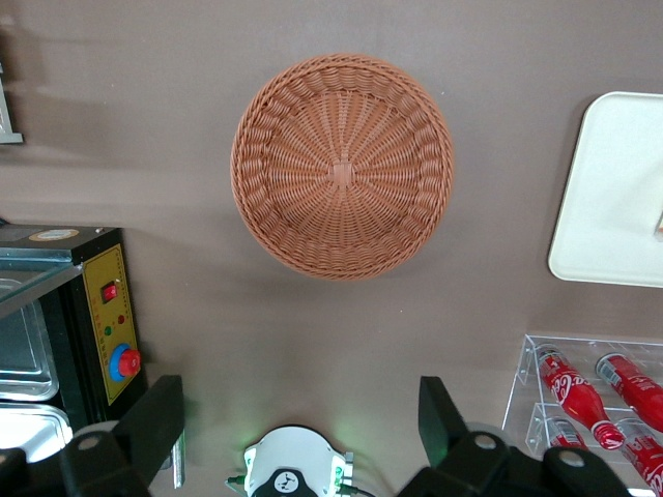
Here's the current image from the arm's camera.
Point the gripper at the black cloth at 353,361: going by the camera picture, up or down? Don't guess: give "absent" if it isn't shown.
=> absent
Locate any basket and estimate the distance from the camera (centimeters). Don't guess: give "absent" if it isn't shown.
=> 342,166, 56.6 cm
